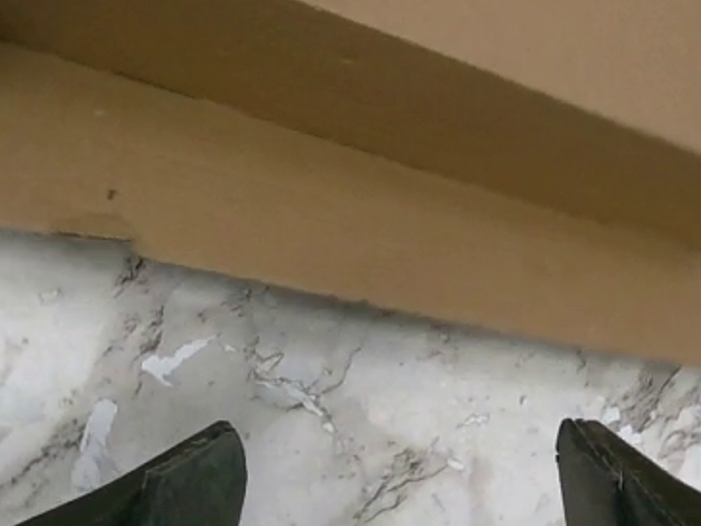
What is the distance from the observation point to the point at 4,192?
0.623ft

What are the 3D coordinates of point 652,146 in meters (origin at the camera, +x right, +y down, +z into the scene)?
(0.086, -0.033, 0.211)

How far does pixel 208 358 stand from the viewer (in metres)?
0.209

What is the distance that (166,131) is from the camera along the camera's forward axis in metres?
0.211

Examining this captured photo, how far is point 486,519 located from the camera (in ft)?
0.766

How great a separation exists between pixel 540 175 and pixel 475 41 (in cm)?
6.3

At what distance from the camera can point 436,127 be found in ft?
0.701

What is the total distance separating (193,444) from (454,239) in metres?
0.130

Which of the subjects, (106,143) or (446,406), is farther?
(446,406)

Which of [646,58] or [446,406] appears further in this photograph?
[446,406]

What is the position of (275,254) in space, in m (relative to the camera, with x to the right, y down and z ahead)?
(-0.020, -0.002, 0.215)

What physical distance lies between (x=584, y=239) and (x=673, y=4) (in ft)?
0.267

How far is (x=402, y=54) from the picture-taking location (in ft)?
0.597

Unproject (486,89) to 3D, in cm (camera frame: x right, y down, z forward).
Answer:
(3.5, -4.4, 19.3)

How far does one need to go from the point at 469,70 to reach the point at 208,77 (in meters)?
0.067

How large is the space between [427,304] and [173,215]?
0.253 feet

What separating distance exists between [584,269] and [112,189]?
0.153 metres

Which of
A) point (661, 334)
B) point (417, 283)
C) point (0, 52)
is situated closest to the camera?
point (0, 52)

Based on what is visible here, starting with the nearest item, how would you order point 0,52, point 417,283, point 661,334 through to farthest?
1. point 0,52
2. point 417,283
3. point 661,334

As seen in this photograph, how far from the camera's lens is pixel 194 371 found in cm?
20.7

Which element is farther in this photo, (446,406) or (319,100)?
(446,406)

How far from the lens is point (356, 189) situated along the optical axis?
0.229 m

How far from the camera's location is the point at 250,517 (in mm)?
206
